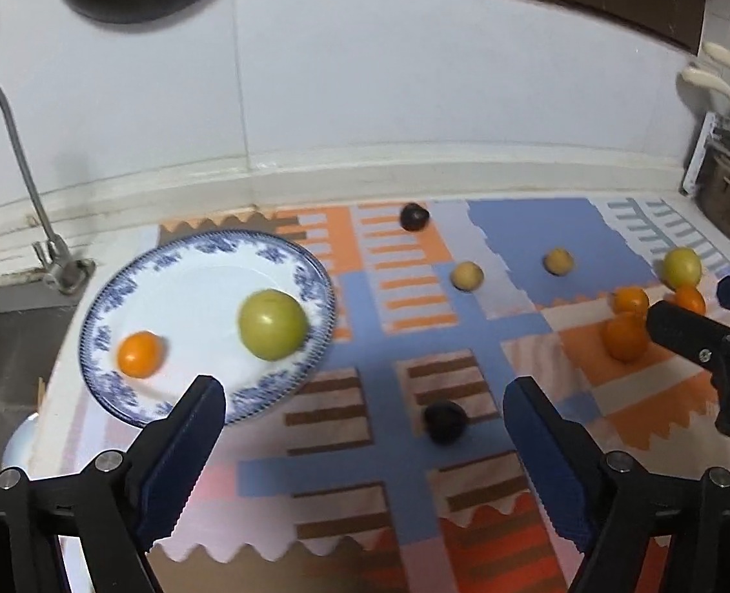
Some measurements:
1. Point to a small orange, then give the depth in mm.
(140, 353), 245 millimeters
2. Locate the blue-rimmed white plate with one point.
(130, 288)
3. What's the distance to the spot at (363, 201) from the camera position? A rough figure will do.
437 millimeters
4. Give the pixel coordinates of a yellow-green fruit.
(682, 266)
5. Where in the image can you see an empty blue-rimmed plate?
I can't see the empty blue-rimmed plate here.
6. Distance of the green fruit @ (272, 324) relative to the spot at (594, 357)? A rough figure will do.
247 millimeters
